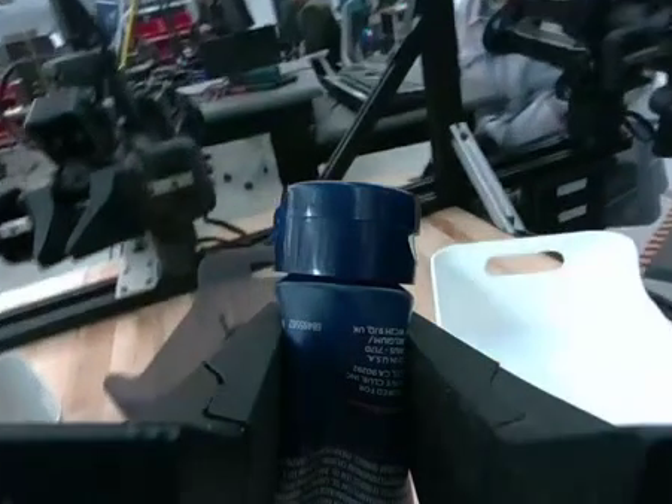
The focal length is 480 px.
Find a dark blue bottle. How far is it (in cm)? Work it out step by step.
Position in the image: (344, 222)
Edge pixels: (286, 342), (404, 342)
Size in pixels = 404 - 286 = 118 px
Actual size ≈ 2.2 cm
Distance = focal length · actual size / size in pixels = 480 · 2.2 / 118 = 8.9 cm
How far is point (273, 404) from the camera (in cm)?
8.2
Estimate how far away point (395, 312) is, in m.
0.088
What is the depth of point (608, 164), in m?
0.666
